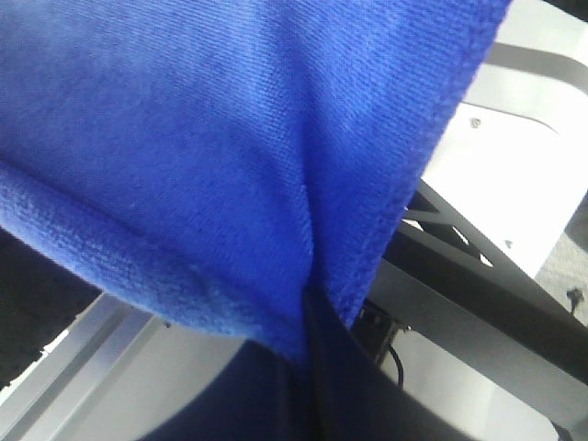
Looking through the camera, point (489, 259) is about 11.5 inches away.
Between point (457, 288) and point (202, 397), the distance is 9.2 inches.
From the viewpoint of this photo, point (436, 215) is 13.4 inches away.
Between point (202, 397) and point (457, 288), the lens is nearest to point (202, 397).
